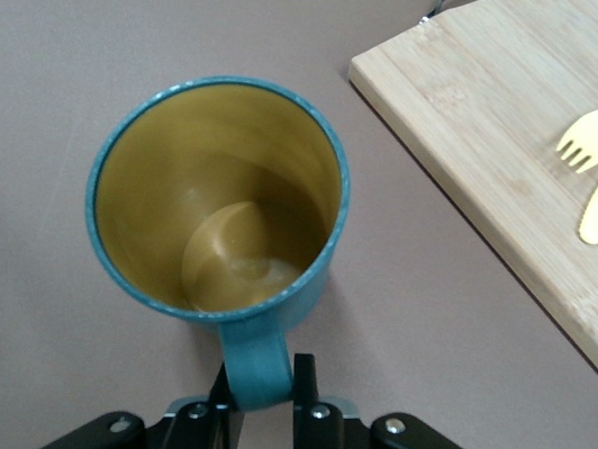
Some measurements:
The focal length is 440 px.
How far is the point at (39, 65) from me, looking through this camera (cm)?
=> 27.6 cm
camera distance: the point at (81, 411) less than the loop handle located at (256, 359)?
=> No
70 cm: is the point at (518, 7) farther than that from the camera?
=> No
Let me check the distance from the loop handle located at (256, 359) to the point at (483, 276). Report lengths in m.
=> 0.151 m
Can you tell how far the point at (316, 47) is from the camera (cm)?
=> 28.8 cm
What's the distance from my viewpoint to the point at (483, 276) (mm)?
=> 231 mm
